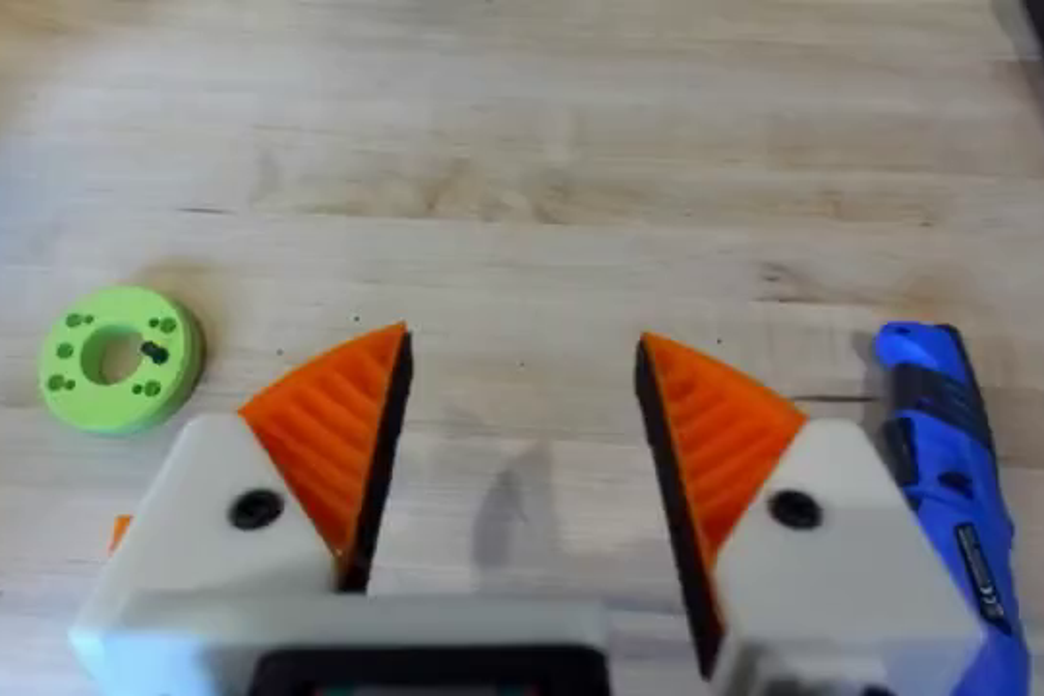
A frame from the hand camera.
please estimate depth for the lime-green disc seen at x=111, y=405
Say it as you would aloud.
sixteen inches
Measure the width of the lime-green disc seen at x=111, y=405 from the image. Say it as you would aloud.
four inches
